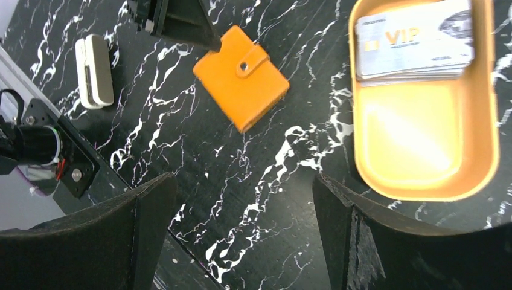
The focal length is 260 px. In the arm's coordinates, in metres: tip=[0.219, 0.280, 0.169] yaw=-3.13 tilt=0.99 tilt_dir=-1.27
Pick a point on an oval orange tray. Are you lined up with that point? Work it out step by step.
Oval orange tray: pixel (489, 151)
Where the gripper would land if it went straight down: (301, 170)
Gap right in the picture ≈ 0.155 m
Gap up in the picture ≈ 0.017 m
Picture right, in the arm's axes = (cos(yaw), sin(yaw)) = (cos(-3.13), sin(-3.13)) = (-1.000, -0.012)
Picture up, in the arm's axes = (-sin(yaw), cos(yaw)) = (0.012, -1.000)
Move = gap right * picture right + gap up * picture up = 0.155 * (-1.000, -0.012) + 0.017 * (0.012, -1.000) = (-0.155, -0.019) m
Goal = tip + move = (0.219, 0.280) + (-0.155, -0.019) = (0.064, 0.261) m
Distance to move = sqrt((-0.155)^2 + (-0.019)^2) = 0.156 m
Lined up (within 0.02 m)? 0.156 >= 0.02, so no
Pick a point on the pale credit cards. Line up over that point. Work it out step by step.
Pale credit cards: pixel (413, 39)
Where the gripper would land if it went straight down: (301, 170)
Gap right in the picture ≈ 0.108 m
Gap up in the picture ≈ 0.116 m
Picture right, in the arm's axes = (cos(yaw), sin(yaw)) = (cos(-3.13), sin(-3.13)) = (-1.000, -0.012)
Picture up, in the arm's axes = (-sin(yaw), cos(yaw)) = (0.012, -1.000)
Move = gap right * picture right + gap up * picture up = 0.108 * (-1.000, -0.012) + 0.116 * (0.012, -1.000) = (-0.107, -0.117) m
Goal = tip + move = (0.219, 0.280) + (-0.107, -0.117) = (0.112, 0.163) m
Distance to move = sqrt((-0.107)^2 + (-0.117)^2) = 0.159 m
Lined up to begin with (within 0.02 m)? 0.159 >= 0.02, so no
